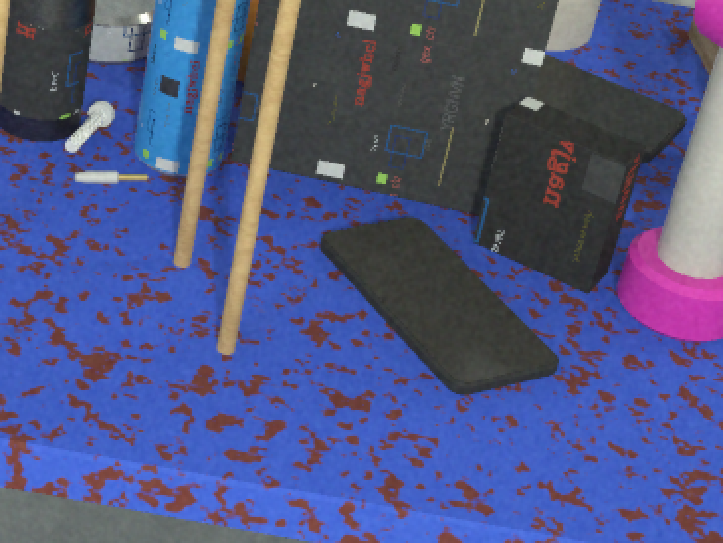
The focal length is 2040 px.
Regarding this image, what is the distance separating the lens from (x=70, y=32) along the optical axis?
1148mm

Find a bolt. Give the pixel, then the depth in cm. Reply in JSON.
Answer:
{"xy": [96, 119], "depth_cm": 119.5}

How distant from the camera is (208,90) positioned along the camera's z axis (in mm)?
1045

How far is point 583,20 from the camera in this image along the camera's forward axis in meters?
1.398

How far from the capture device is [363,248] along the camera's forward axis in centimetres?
114.0

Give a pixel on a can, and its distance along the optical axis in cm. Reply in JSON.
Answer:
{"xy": [187, 54], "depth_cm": 112.9}

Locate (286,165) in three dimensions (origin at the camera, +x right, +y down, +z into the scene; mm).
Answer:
(-44, -62, 1203)

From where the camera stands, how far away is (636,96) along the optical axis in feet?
4.427

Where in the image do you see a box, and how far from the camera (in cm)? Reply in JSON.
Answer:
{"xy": [557, 195], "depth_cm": 114.0}

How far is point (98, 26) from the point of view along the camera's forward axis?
1.251 meters

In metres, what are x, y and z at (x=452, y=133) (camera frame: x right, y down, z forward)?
(0.052, -0.079, 1.178)

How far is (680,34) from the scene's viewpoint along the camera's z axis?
1.456m

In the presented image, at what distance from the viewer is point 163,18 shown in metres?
1.127
